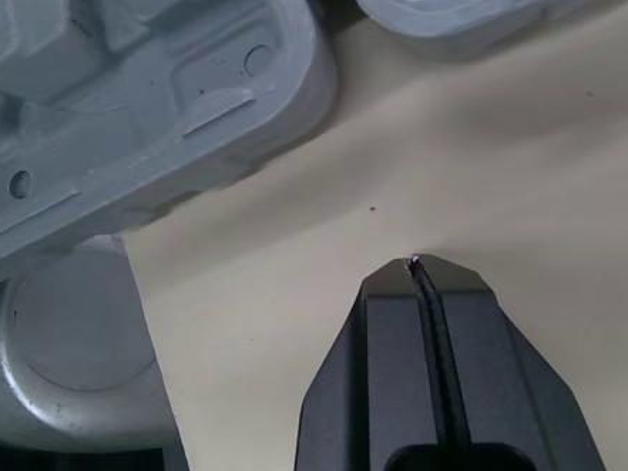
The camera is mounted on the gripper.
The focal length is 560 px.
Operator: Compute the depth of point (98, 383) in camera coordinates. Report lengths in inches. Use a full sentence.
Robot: Measured from the camera, point (98, 383) is 9.7 in away.
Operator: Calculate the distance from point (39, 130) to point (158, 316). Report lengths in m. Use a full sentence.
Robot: The Euclidean distance from point (39, 130) to point (158, 316) measures 0.055 m.
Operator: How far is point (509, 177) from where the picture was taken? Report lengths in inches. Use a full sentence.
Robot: Point (509, 177) is at a depth of 4.2 in.
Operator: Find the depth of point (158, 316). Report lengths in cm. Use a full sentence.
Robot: The depth of point (158, 316) is 13.9 cm.
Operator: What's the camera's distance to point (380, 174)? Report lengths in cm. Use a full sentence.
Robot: The depth of point (380, 174) is 11.6 cm.
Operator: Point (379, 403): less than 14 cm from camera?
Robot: yes
